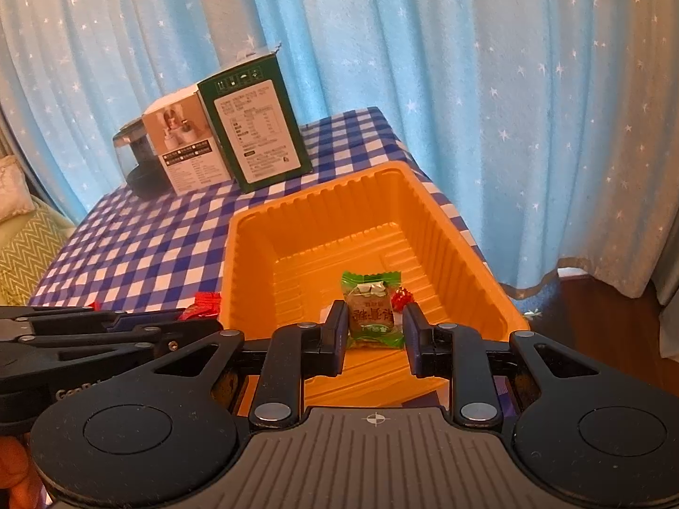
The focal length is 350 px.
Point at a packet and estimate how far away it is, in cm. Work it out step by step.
Pixel: (367, 294)
Opposite edges: (370, 274), (373, 344)
Span in pixels = √((373 − 370)² + (344 − 274)²) = 70 px
Actual span ≈ 2.9 cm
Distance from the camera = focal length × actual span / span in pixels = 350 × 2.9 / 70 = 14.5 cm
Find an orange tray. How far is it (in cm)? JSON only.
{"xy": [375, 220], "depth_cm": 41.1}
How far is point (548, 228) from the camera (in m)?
0.965
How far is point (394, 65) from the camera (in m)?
0.745
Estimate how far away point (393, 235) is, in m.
0.398
